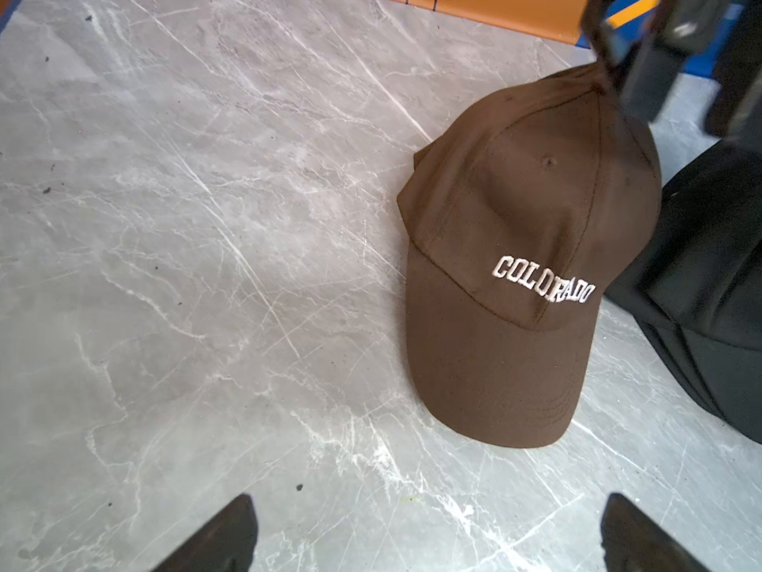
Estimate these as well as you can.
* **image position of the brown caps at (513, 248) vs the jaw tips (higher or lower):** higher
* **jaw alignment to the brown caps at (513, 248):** right by 53 mm and up by 18 mm
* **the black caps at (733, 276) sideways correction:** right by 225 mm
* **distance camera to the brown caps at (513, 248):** 233 mm
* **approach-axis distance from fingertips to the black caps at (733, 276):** 186 mm
